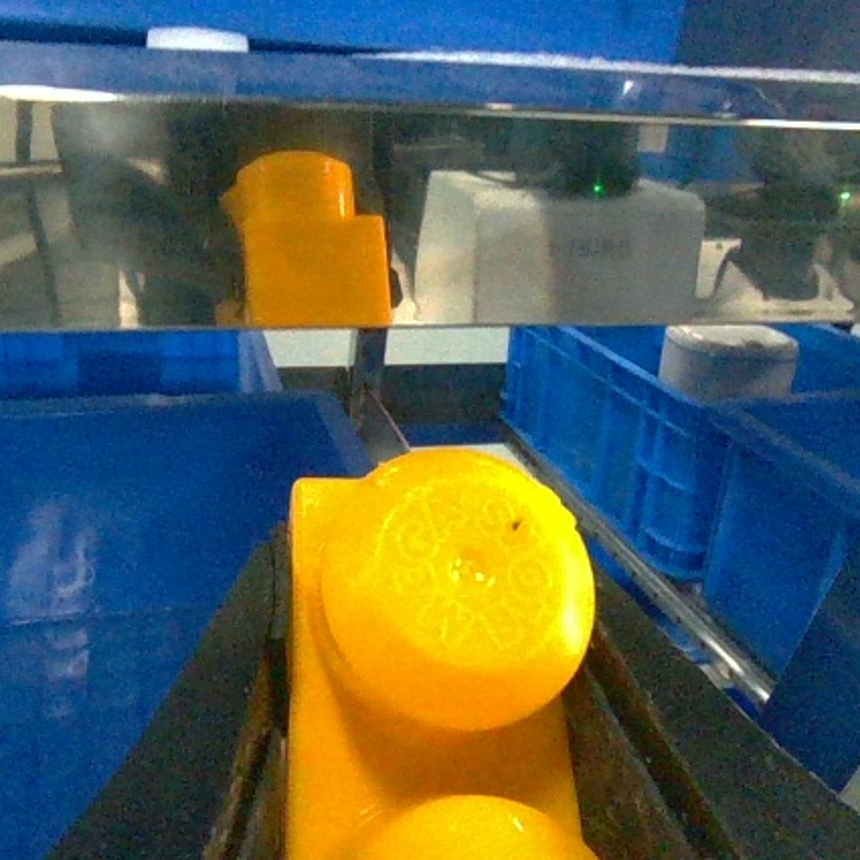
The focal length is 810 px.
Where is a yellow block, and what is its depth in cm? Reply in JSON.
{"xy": [444, 581], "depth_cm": 7.1}
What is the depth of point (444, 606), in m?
0.07
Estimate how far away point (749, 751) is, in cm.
6.6
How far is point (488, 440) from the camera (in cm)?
111.1
